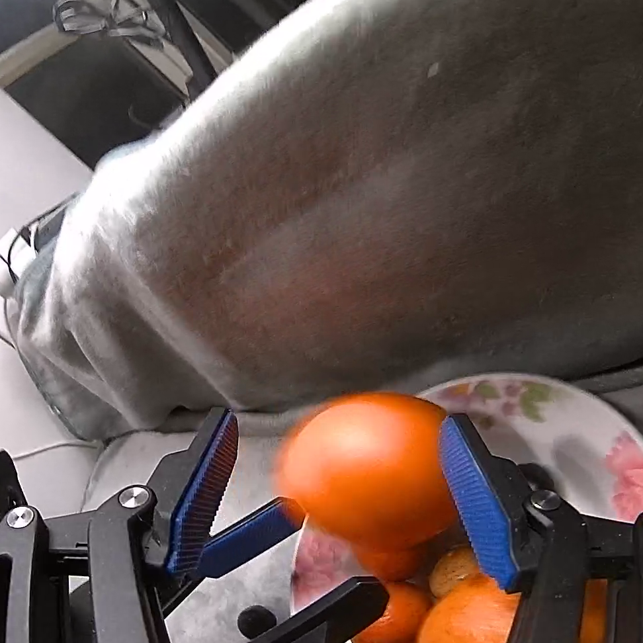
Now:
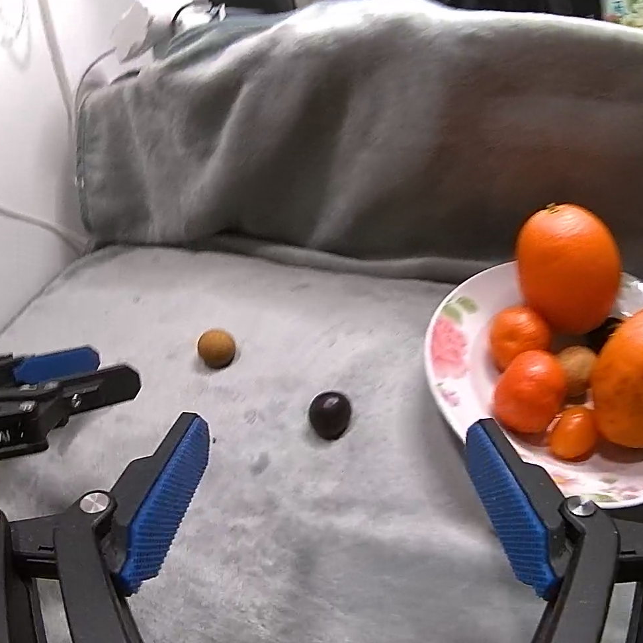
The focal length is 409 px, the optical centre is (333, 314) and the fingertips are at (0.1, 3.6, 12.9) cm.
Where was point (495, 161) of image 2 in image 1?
[280, 337]
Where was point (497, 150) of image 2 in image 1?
[271, 327]
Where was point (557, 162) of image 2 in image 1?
[342, 308]
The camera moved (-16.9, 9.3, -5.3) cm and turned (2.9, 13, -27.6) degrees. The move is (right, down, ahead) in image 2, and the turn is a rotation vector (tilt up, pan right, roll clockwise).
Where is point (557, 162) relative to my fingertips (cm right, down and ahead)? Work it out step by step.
Match in image 1: (342, 308)
Lens distortion: too large to triangulate
Estimated depth ≈ 21.4 cm
Right of the camera ≈ 14.0 cm
Down from the camera ≈ -9.5 cm
From the fingertips = (right, down, depth) - fingertips = (14.0, -9.5, 21.4) - (0.1, 3.6, 12.9) = (13.9, -13.1, 8.5) cm
Would closing now pinch that exact spot? no
